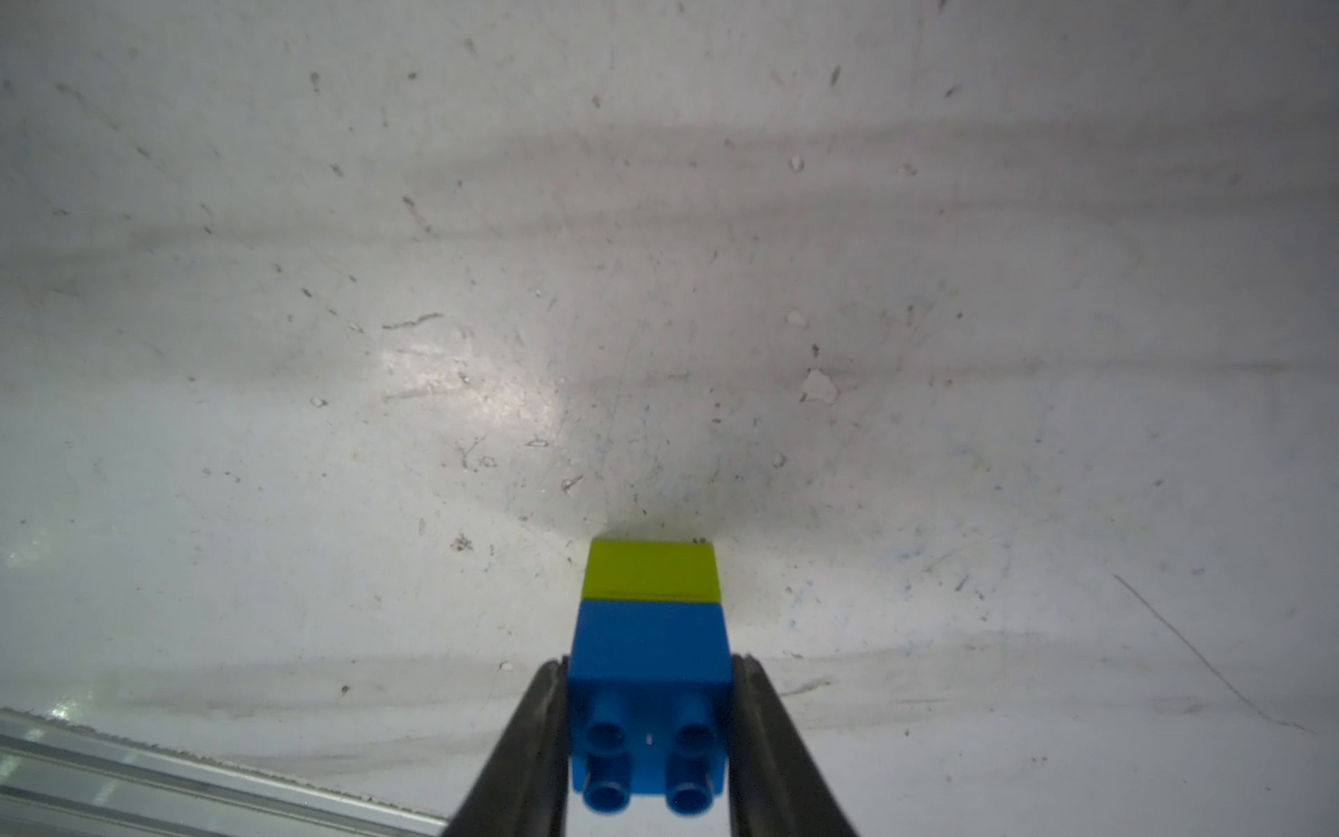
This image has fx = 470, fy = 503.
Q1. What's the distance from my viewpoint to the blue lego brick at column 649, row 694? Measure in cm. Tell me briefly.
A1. 8.5 cm from the camera.

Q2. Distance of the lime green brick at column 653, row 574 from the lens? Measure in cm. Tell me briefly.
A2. Depth: 10.8 cm.

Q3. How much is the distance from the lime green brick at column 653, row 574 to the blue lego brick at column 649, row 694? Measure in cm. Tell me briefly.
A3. About 2.7 cm.

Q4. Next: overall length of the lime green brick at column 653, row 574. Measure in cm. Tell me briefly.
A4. close to 3.0 cm

